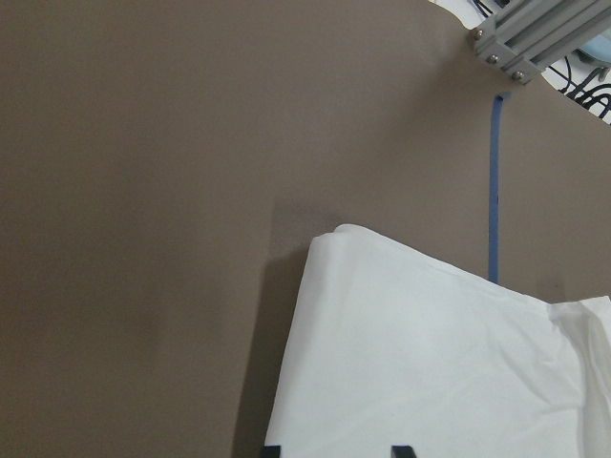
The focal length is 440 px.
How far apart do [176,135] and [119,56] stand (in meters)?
0.053

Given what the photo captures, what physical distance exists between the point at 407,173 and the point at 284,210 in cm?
10.8

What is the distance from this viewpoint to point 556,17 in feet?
1.151

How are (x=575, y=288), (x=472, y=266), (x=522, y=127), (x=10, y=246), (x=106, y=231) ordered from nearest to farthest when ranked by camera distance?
(x=10, y=246) < (x=106, y=231) < (x=472, y=266) < (x=575, y=288) < (x=522, y=127)

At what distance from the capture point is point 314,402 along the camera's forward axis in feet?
0.799

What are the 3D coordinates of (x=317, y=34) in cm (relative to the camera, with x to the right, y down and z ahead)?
(0.8, -14.3, 32.3)

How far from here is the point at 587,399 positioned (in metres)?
0.346

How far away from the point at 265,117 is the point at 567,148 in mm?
324

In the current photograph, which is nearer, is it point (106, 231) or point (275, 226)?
point (106, 231)

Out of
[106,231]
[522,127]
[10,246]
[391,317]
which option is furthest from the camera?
[522,127]

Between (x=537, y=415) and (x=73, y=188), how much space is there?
33.5cm

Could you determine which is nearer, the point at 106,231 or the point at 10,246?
the point at 10,246

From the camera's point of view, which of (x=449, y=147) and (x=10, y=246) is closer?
(x=10, y=246)

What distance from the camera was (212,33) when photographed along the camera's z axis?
28.1cm

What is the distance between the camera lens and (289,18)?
12.39 inches

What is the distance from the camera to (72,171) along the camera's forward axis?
22.0 cm

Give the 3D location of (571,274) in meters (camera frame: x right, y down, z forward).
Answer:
(0.230, 0.037, 0.384)

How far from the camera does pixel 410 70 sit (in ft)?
1.177

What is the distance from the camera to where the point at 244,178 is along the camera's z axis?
263mm

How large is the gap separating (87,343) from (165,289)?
0.042 metres

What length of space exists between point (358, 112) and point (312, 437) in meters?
0.216

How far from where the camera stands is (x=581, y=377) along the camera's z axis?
0.351 metres

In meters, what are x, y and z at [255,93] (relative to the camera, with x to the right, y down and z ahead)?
(-0.032, -0.088, 0.283)
